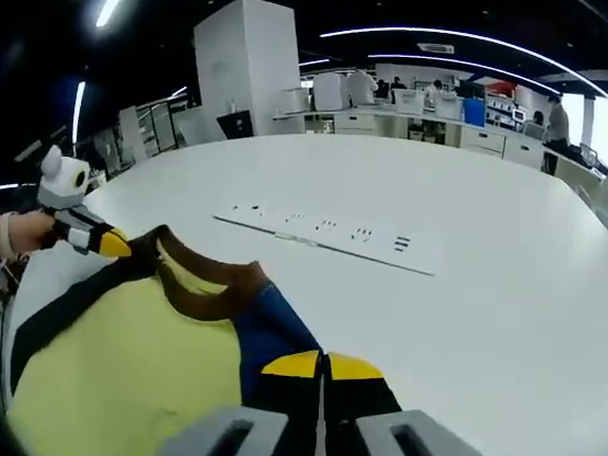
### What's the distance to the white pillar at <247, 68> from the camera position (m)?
Looks like 2.140 m.

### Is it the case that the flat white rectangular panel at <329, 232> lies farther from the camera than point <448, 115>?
nope

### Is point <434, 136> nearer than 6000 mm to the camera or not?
yep

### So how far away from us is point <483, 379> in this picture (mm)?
It's about 88 mm away.

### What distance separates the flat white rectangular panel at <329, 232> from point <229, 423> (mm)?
The distance is about 218 mm.

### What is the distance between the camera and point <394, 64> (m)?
4.804 m, roughly.

